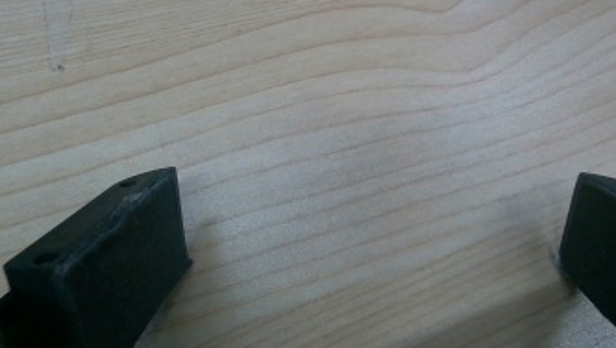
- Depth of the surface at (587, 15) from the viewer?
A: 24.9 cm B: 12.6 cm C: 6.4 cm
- B
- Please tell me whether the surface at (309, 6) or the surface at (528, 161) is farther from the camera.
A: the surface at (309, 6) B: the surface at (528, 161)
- A
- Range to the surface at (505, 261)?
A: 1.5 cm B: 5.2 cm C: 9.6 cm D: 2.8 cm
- C
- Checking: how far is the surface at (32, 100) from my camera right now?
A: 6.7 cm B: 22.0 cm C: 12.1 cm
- C
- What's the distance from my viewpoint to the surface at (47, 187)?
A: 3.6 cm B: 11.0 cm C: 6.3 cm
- B
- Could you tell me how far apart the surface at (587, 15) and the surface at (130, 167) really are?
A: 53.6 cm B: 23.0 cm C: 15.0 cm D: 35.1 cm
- C
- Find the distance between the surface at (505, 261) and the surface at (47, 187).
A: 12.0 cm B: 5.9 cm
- A
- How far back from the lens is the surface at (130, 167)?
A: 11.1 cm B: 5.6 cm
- A
